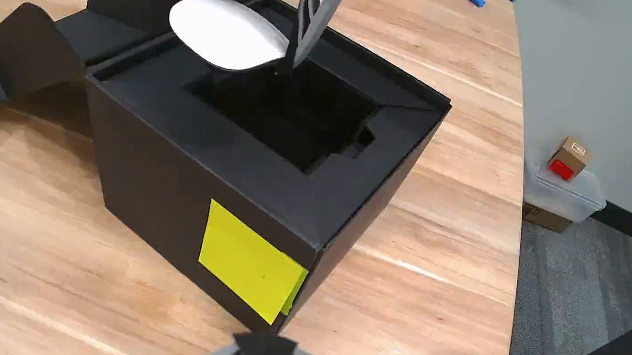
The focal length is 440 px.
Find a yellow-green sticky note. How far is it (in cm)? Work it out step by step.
Pixel: (249, 269)
Edge pixels: (203, 238), (292, 305)
Size in pixels = √((292 - 203)² + (305 - 238)²) = 111 px
Physical size ≈ 8.4 cm
Distance from the camera = focal length · physical size / size in pixels = 440 · 8.4 / 111 = 33.3 cm
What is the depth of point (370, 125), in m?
0.346
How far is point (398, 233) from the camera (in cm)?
48.1
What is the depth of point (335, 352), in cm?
38.3
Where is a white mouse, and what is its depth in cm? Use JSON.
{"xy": [224, 40], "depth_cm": 22.4}
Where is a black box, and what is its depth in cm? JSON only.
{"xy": [180, 183], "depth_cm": 31.2}
